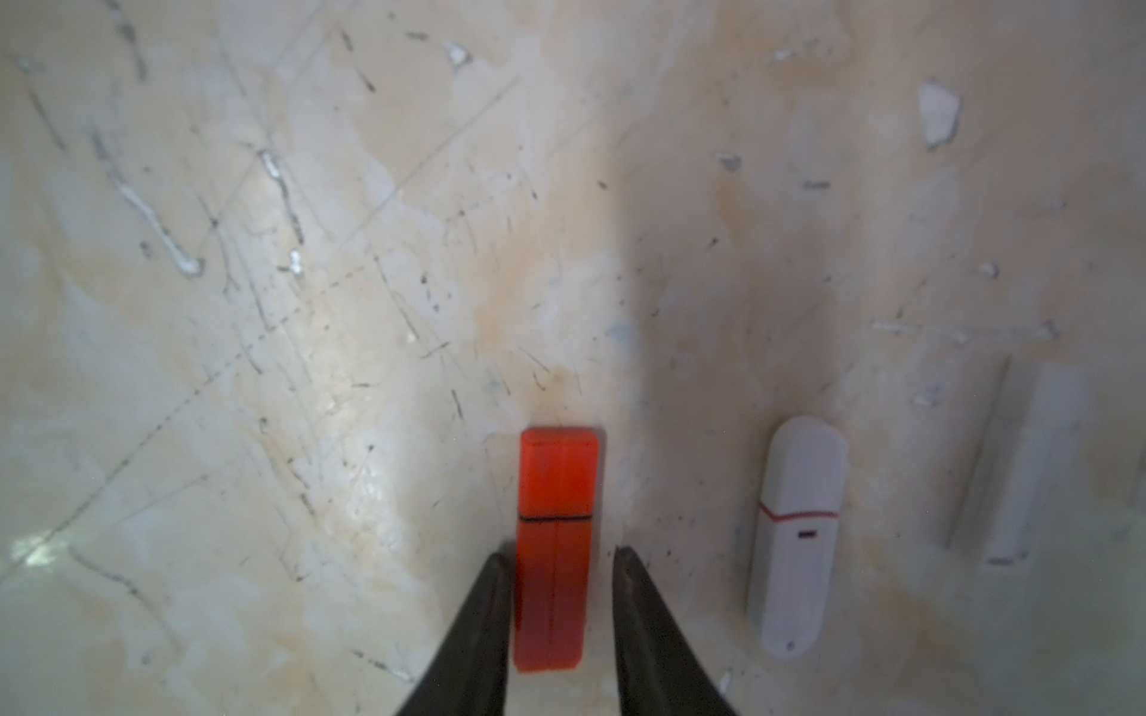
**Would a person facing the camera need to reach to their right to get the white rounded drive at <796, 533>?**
No

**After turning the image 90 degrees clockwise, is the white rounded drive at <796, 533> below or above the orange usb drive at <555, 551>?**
Below

